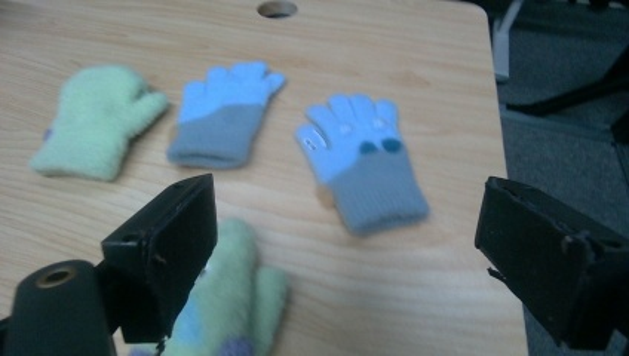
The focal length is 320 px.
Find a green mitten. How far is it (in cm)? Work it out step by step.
Location: (110, 107)
Edges: (58, 174), (133, 71)
Span in pixels = sqrt((133 - 58)^2 + (174 - 71)^2) = 127 px
True span ≈ 10.1 cm
Depth = focal length * true span / span in pixels = 320 * 10.1 / 127 = 25.4 cm
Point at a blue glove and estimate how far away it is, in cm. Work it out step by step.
Location: (350, 140)
Edges: (316, 176), (404, 149)
Span in pixels = sqrt((404 - 316)^2 + (176 - 149)^2) = 92 px
True span ≈ 6.8 cm
Depth = focal length * true span / span in pixels = 320 * 6.8 / 92 = 23.7 cm
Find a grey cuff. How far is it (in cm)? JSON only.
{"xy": [211, 144], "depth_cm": 22.9}
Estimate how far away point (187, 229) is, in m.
0.08
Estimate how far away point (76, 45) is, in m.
0.34
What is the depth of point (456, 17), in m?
0.39
